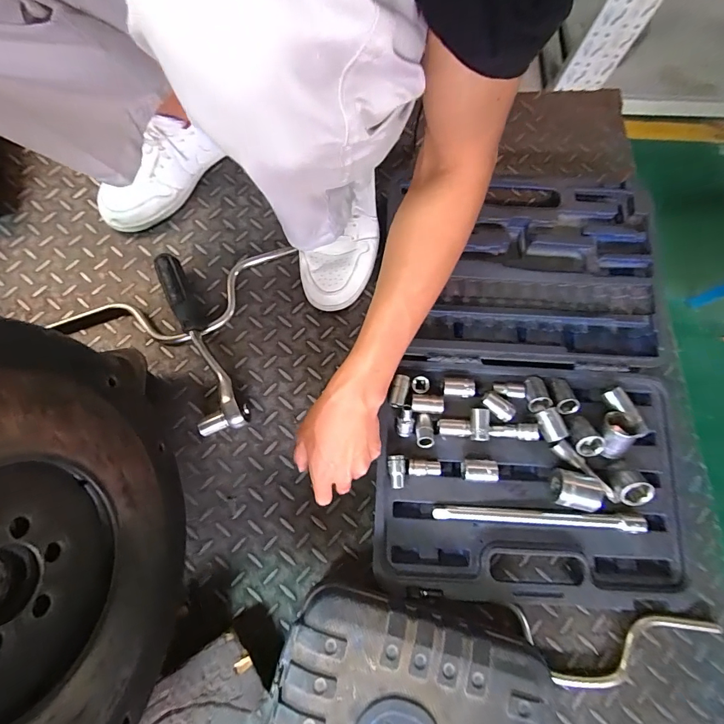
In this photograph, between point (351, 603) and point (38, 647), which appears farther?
point (351, 603)

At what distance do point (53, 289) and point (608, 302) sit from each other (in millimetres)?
761

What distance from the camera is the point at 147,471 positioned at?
0.34 m

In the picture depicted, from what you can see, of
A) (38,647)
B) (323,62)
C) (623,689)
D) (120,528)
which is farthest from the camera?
(623,689)

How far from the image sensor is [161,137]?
1.660 feet

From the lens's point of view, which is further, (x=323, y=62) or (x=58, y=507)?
(x=58, y=507)

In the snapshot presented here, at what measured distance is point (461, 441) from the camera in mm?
494

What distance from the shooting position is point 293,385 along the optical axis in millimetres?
535

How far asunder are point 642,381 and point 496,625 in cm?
35.4

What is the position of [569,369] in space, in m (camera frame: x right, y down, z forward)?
(0.265, 0.010, 0.505)

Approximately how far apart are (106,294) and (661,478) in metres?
0.77

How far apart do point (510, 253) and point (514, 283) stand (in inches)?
1.93

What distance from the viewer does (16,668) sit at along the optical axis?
23.3 centimetres

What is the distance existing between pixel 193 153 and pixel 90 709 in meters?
0.58

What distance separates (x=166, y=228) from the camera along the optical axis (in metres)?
0.57

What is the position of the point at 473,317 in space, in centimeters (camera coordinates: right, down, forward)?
(15.2, -6.1, 53.5)

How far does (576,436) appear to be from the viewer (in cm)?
47.6

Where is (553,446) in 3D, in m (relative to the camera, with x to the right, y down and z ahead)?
(0.235, 0.104, 0.484)

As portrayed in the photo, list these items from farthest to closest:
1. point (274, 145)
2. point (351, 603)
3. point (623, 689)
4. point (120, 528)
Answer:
point (623, 689) > point (351, 603) > point (120, 528) > point (274, 145)

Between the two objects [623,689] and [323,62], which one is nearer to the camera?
[323,62]

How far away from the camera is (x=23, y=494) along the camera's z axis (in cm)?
24.9

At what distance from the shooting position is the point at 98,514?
0.982ft

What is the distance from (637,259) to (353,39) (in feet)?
1.77
